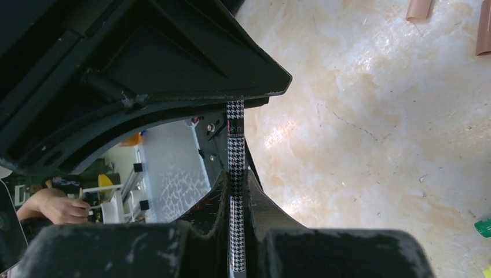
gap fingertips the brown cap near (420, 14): 16.9 centimeters
